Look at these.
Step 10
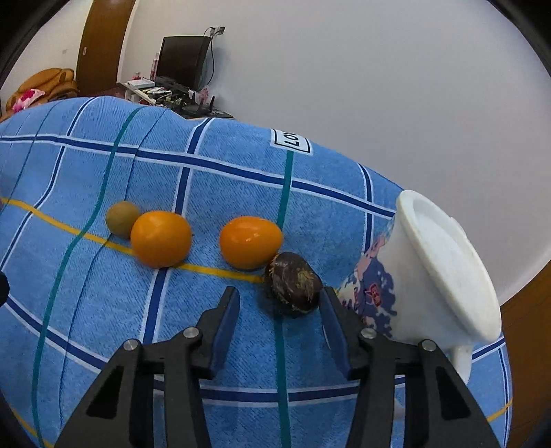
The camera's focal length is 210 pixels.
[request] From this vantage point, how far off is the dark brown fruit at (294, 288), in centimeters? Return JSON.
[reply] {"result_cm": 11.6}
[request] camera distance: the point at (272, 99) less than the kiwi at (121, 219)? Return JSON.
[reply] {"result": false}
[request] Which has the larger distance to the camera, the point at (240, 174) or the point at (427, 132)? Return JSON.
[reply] {"result": "point at (427, 132)"}
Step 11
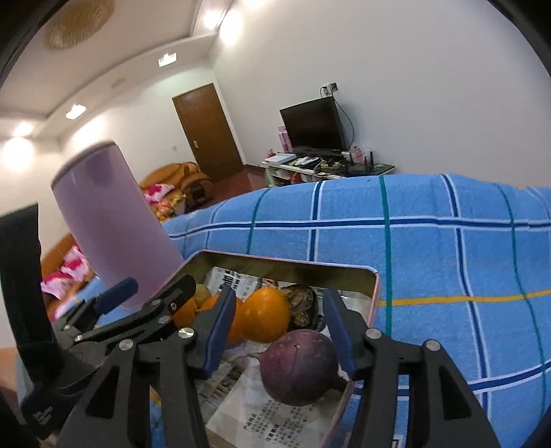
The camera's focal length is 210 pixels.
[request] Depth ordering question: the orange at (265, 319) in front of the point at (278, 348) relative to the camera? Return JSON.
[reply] {"result": false}
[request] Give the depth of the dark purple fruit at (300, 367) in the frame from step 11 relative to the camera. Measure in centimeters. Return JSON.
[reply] {"result_cm": 9.8}
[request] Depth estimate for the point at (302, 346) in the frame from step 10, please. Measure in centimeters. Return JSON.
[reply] {"result_cm": 12.4}
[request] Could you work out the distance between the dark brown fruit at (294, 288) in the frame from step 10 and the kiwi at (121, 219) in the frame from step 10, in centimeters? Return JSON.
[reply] {"result_cm": 12.2}
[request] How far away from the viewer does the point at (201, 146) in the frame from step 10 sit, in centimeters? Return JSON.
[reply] {"result_cm": 14.5}
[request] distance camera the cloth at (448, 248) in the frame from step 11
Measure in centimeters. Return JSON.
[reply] {"result_cm": 15.5}
